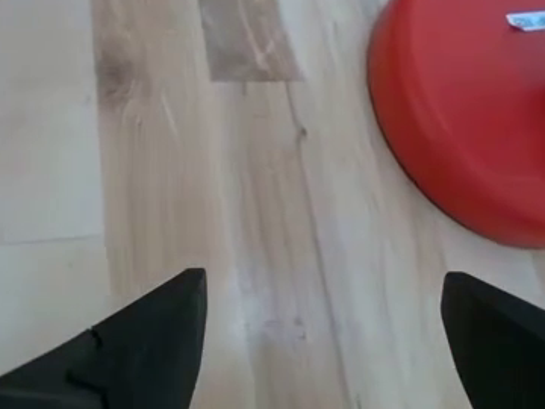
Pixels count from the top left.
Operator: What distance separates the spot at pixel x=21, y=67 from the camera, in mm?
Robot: 181 mm.
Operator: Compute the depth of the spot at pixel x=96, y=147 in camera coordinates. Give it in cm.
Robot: 17.9 cm.
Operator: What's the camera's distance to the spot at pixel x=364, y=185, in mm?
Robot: 202 mm.
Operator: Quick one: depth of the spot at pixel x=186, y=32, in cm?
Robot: 20.3 cm.
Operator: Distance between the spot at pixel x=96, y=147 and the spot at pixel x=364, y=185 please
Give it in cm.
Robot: 10.5 cm.
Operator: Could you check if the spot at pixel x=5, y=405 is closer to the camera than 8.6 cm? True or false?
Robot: True.
